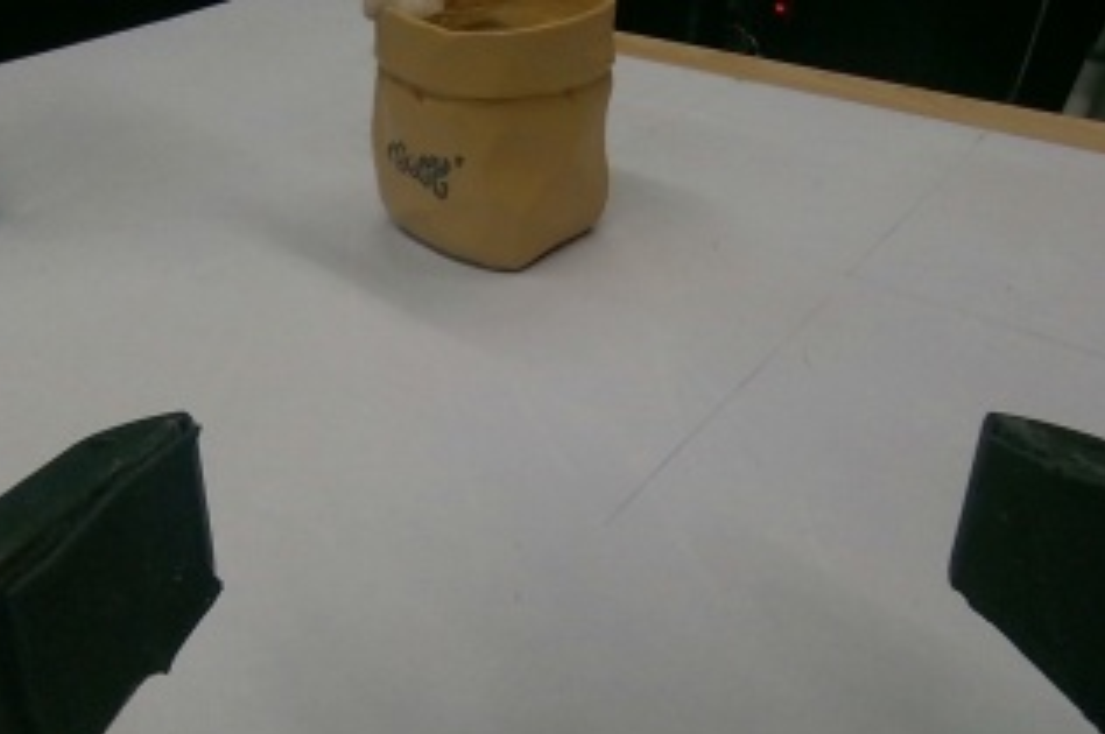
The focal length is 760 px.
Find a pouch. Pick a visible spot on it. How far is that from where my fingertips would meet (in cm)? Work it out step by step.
Where the fingertips would meet: pixel (576, 463), depth ≈ 11.2 cm
Pouch: pixel (494, 120), depth ≈ 22.4 cm
Ahead = object depth - fingertip depth = 22.4 - 11.2 = 11.2 cm
Right of the fingertips ≈ -1.5 cm
Down from the fingertips ≈ -9.5 cm
Distance = sqrt(ahead^2 + right^2 + down^2) = sqrt(11.2^2 + (-1.5)^2 + (-9.5)^2) = 14.8 cm
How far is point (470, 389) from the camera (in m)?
0.212
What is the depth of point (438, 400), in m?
0.210
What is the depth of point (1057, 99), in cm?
132.7
